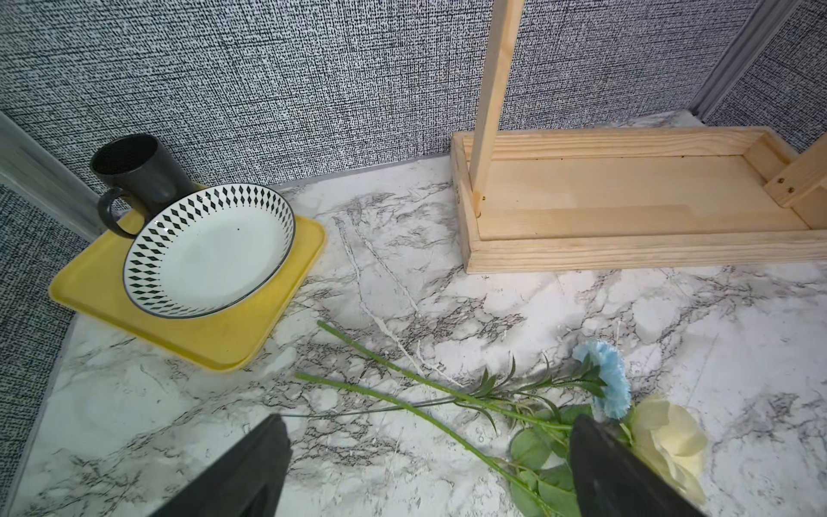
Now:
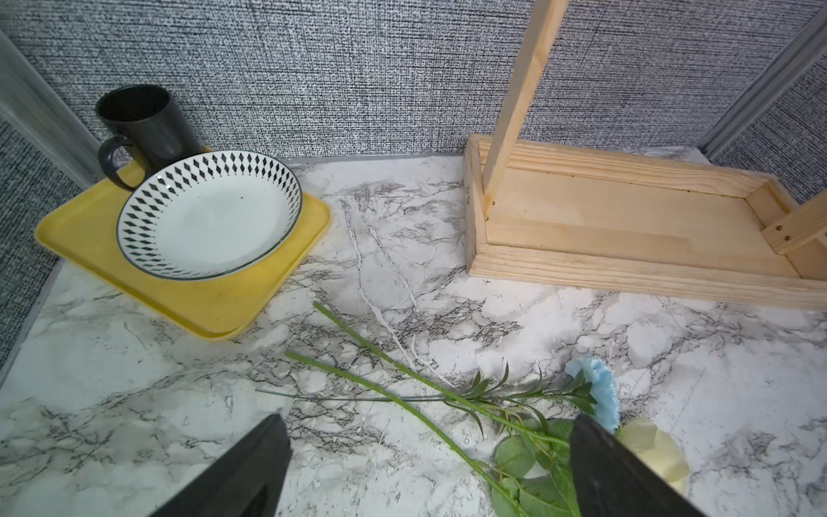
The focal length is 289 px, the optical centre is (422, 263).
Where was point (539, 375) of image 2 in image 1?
[546, 364]
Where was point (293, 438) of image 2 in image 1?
[311, 456]
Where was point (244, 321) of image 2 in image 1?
[253, 349]
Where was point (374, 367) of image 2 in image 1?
[382, 378]
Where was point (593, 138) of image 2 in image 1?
[580, 118]
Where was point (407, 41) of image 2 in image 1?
[379, 51]
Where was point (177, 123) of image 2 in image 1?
[168, 167]
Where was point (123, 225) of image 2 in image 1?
[128, 272]
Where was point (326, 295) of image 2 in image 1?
[329, 313]
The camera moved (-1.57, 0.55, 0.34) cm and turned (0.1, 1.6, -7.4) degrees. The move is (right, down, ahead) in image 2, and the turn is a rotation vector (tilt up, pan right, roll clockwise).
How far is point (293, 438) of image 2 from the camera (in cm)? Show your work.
Same point in image 1: (311, 456)
Lens distortion: small, but non-square pixels can throw off triangulation
Depth: about 27.6 cm
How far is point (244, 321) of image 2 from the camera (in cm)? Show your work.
Same point in image 1: (253, 349)
Lens distortion: small
Corrected for the turn = (253, 349) rotated by (-0.1, -1.6, 7.4) degrees = (232, 328)
Shift in x = 232 - 244 = -12 px
Pixels from centre = 232 - 422 = -190 px
Depth = (focal length * move right - pixels from centre * move ahead) / shift = (289 * (-1.57) - (-190) * 0.34) / (-12) = (-453.73 - (-64.6)) / (-12) = -389.13 / (-12) = 32.4 cm
